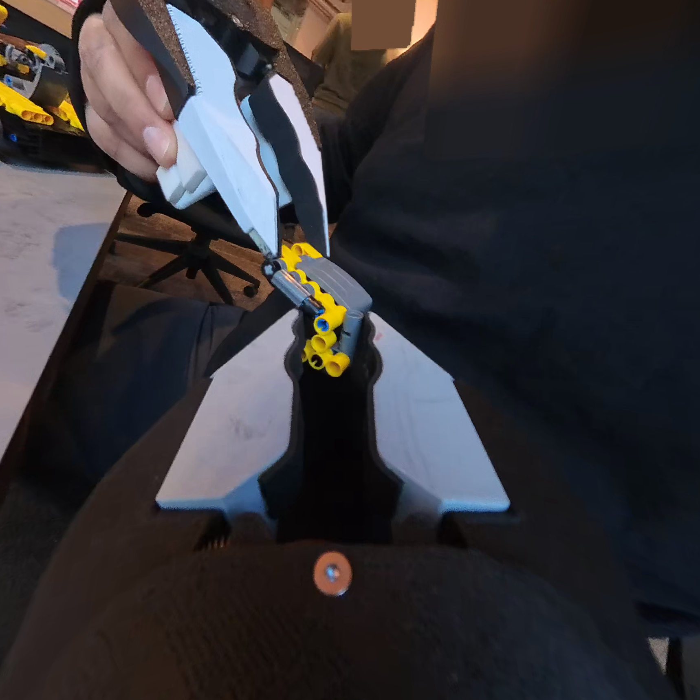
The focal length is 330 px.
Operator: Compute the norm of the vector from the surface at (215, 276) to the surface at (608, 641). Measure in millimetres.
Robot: The direct distance between the surface at (215, 276) and the surface at (608, 641) works out to 1429 mm.
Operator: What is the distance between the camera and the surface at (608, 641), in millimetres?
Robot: The estimated depth of the surface at (608, 641) from the camera is 49 mm.
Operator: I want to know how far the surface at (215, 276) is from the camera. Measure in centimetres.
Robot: Along the camera's viewing axis, the surface at (215, 276) is 130.6 cm out.
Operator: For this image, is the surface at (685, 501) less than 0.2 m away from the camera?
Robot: Yes.
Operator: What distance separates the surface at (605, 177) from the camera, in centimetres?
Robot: The surface at (605, 177) is at a depth of 15.3 cm.
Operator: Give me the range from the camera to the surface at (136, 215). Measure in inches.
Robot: In this image, the depth of the surface at (136, 215) is roughly 62.0 in.
